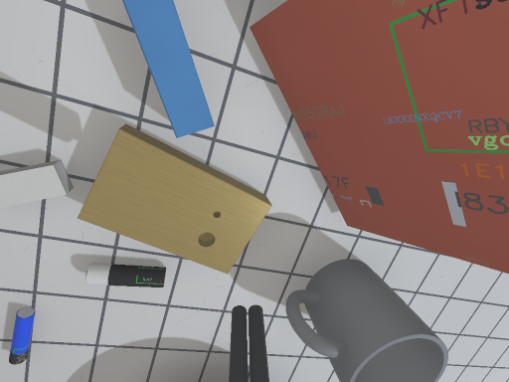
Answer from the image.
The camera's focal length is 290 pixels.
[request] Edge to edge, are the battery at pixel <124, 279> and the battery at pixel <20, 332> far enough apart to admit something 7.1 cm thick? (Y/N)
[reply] N
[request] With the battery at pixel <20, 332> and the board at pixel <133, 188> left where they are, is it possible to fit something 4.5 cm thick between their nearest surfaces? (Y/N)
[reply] Y
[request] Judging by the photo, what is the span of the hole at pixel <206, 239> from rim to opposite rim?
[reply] Approximately 1.1 cm
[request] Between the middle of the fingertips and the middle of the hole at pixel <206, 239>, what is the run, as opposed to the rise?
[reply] Approximately 1.6 cm
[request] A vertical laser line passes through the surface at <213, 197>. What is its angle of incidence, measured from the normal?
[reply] Approximately 0°
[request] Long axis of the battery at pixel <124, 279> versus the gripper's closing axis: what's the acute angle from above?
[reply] Approximately 13°
